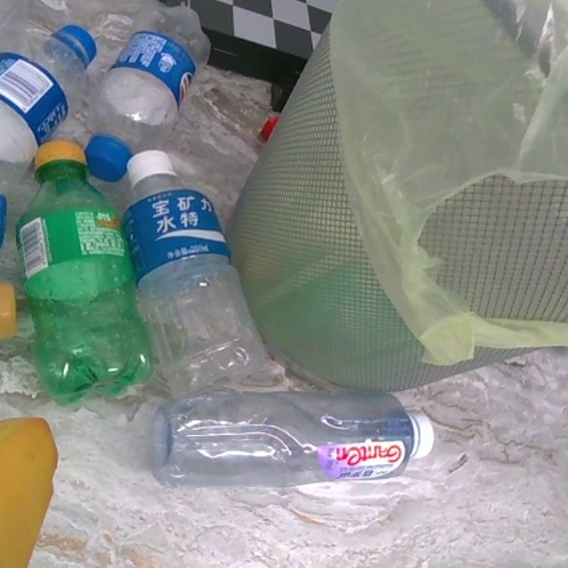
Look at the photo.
<question>Suppose a caption reads 'the bin liner appears on the right side of the green bottle near (73, 282)'. Is the caption in error?</question>
<answer>No.</answer>
<question>Suppose a sound pulse were emitted from the camera. Which would it hit sooner, the green bottle near (73, 282) or the bin liner?</question>
<answer>The bin liner.</answer>
<question>If objects are stored in an array ordered by image column, with index 0 at the left, which gets the last index: the bin liner or the green bottle near (73, 282)?</question>
<answer>The bin liner.</answer>
<question>Switching sharp focus from the green bottle near (73, 282) to the bin liner, should the focus distance move farther or nearer?</question>
<answer>Nearer.</answer>
